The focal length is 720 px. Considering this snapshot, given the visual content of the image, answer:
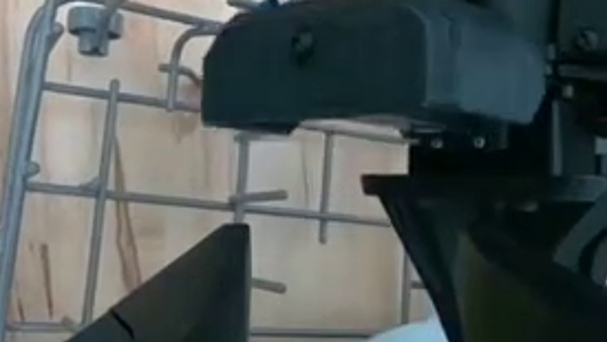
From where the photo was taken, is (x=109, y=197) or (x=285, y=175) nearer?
(x=109, y=197)

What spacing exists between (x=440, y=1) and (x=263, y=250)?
292 millimetres

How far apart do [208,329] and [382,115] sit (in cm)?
5.0

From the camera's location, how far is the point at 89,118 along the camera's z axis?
0.357 metres

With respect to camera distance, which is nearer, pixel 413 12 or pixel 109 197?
pixel 413 12

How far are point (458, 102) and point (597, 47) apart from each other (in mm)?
65

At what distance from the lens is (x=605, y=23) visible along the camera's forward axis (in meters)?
0.156

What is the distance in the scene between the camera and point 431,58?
0.346 ft

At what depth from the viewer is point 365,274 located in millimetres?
412

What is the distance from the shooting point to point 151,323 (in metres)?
0.071

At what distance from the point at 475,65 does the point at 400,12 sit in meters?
0.015

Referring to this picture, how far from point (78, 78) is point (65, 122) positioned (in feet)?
0.077

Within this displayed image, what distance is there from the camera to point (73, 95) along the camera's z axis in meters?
0.355

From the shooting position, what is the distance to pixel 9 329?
0.336 m

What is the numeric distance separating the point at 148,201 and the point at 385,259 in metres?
0.141

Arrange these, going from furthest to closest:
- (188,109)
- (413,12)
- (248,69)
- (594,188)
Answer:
(188,109), (594,188), (248,69), (413,12)

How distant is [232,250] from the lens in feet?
0.305

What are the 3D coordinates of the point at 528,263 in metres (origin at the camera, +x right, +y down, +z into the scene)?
(0.028, 0.012, 0.091)

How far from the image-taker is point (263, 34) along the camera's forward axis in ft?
0.413

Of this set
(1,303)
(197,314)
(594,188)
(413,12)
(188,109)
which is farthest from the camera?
(188,109)

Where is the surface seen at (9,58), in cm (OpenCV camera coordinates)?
(-14.5, -5.6, 34.4)

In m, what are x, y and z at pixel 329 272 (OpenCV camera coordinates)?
(0.014, 0.056, 0.403)

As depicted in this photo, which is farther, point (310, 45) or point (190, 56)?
point (190, 56)
